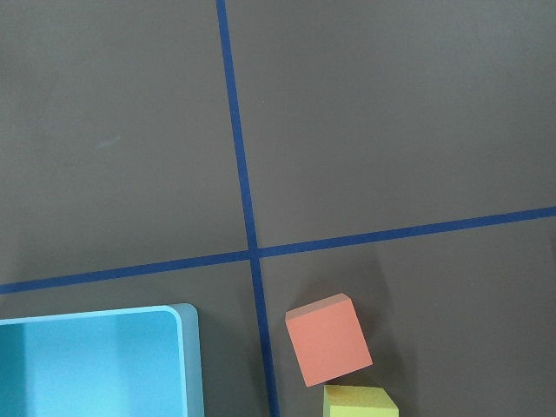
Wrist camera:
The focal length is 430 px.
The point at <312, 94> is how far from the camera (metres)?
The point at <312, 94> has a depth from the camera of 0.463 metres.
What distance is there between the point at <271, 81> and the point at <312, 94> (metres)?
The straight-line distance between the point at <271, 81> and the point at <312, 94> is 0.047 metres.
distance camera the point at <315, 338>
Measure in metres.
The point at <315, 338> is at a depth of 0.371 metres.
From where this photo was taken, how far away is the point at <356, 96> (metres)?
Measured from the camera, the point at <356, 96> is 0.462 metres away.
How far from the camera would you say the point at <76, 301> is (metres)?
The point at <76, 301> sits 0.435 metres from the camera.
